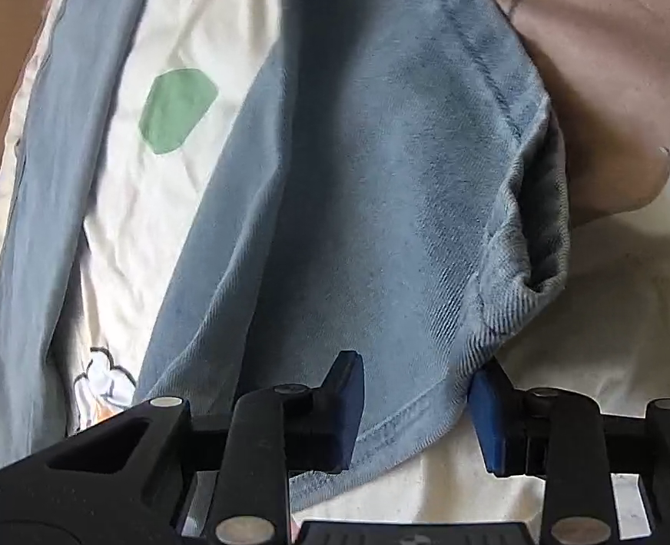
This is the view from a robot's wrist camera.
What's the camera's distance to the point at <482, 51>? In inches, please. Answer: 6.7 inches.
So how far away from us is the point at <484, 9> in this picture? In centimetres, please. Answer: 16.7 centimetres.
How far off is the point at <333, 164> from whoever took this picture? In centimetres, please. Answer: 19.1 centimetres.
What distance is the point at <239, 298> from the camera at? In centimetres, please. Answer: 20.4 centimetres.
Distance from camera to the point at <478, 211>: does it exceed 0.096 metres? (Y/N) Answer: Y.
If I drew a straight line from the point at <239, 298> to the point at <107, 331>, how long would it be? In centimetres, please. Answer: 24.0 centimetres.
